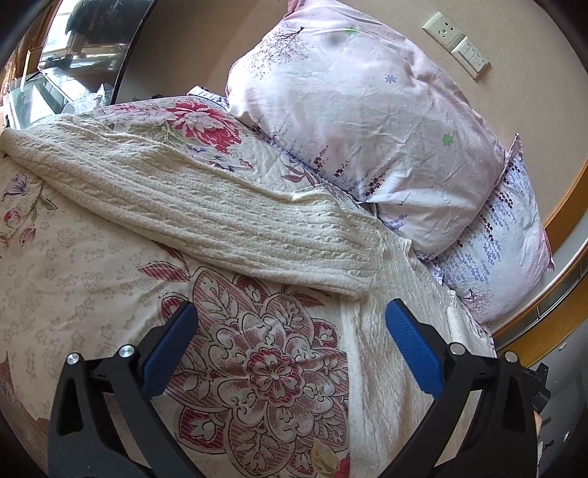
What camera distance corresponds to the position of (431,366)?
0.060 metres

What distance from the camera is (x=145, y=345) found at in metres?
0.066

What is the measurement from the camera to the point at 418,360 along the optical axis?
7.0 centimetres

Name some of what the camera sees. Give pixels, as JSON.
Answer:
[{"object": "floral quilt", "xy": [92, 279]}]

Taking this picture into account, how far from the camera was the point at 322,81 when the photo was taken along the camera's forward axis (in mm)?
269

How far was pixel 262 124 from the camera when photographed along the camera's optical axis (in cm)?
31.9

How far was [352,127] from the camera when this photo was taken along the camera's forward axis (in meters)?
0.289

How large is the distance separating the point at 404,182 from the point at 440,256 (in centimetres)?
22.8

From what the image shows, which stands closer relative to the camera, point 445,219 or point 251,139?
point 251,139

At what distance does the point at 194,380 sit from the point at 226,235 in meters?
0.099

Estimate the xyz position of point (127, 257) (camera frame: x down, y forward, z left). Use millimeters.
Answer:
(10, 105, 96)

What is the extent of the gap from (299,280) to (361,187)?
24.7 centimetres

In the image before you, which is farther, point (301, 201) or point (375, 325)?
point (301, 201)

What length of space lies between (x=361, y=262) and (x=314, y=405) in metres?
0.157

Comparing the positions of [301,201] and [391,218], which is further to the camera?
[391,218]

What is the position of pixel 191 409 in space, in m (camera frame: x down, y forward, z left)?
(0.079, 0.076, 0.048)

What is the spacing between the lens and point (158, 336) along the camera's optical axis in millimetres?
73

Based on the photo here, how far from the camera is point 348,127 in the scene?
0.289 m
